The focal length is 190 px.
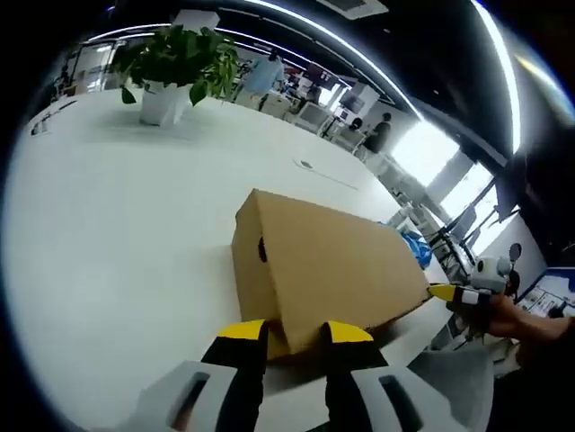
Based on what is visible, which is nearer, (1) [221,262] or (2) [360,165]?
(1) [221,262]

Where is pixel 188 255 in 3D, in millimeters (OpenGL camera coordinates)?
(-128, -25, -199)

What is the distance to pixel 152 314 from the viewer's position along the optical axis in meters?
0.133

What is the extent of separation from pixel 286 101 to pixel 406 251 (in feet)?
9.866

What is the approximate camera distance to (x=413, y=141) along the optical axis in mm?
3795

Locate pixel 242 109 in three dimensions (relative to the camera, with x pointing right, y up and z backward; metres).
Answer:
(-0.266, 0.613, -0.761)

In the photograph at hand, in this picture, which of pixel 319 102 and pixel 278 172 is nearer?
pixel 278 172

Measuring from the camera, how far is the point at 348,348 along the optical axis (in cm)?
7.5

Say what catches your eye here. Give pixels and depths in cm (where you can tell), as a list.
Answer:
- potted plant (175,67)
- white table (117,225)
- brown cardboard shoe box (332,261): 15.9 cm

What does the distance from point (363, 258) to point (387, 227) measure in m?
0.125

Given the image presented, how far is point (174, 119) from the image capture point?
37.0 cm

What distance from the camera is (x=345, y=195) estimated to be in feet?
1.870

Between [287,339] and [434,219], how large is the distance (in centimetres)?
237.0

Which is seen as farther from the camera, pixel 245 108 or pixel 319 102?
pixel 319 102

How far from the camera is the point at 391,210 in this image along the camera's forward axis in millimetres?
777

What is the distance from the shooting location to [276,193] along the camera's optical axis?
0.383 m

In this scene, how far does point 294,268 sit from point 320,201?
34.3cm

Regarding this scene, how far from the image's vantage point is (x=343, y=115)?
3.086m
